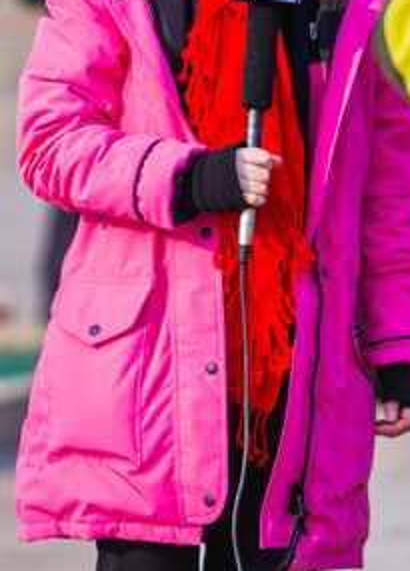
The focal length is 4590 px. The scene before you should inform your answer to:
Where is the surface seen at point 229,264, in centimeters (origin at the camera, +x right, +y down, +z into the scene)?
(4, -3, 730)

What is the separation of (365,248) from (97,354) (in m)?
0.61

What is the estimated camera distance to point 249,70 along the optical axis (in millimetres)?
6957

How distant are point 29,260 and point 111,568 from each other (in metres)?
15.1

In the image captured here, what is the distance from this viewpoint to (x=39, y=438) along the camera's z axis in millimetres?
7484

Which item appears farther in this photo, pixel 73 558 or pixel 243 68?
pixel 73 558

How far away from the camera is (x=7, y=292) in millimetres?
20278

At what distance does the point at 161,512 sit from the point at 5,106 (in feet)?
78.3

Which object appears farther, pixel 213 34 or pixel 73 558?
pixel 73 558

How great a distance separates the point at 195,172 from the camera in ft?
23.1

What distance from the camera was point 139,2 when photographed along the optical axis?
7.31m

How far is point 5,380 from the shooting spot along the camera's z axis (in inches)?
691

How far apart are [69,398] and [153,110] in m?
0.48

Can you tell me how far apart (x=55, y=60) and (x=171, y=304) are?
436mm

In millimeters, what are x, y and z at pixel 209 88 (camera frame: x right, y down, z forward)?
(6, -315, 7348)

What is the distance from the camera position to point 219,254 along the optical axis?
727 cm

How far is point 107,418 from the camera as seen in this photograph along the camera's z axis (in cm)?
725

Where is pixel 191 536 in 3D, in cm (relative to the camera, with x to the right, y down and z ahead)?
(-2, 40, 726)

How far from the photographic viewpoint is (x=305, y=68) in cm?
745

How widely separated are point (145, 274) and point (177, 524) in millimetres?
399

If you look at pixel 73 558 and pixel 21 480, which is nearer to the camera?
pixel 21 480
